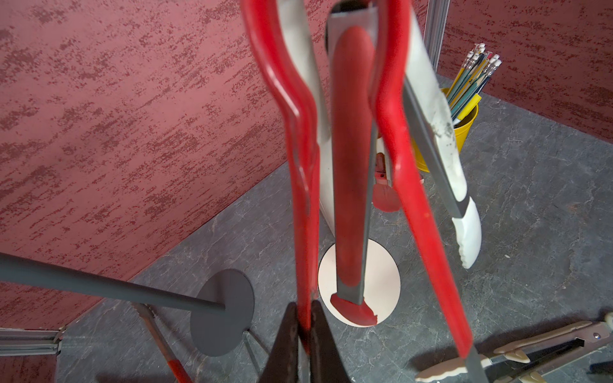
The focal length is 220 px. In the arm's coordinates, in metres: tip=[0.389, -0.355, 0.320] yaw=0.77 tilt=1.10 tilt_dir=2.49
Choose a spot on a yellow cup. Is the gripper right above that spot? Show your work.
Yellow cup: pixel (460, 131)
Where the gripper would land: (304, 311)
Error right in the picture ≈ 0.205 m
Error up in the picture ≈ 0.255 m
Picture right, in the arm's axes = (cos(yaw), sin(yaw)) = (cos(0.77), sin(0.77)) = (0.718, 0.696)
Picture up, in the arm's axes = (-sin(yaw), cos(yaw)) = (-0.696, 0.718)
Move = error right × picture right + error up × picture up = 0.205 × (0.718, 0.696) + 0.255 × (-0.696, 0.718) = (-0.030, 0.326) m
Goal = tip + move = (0.389, -0.355) + (-0.030, 0.326) = (0.359, -0.029) m
Distance to move = √((-0.030)² + 0.326²) = 0.327 m
Lined up (within 0.02 m)? 0.327 ≥ 0.02, so no
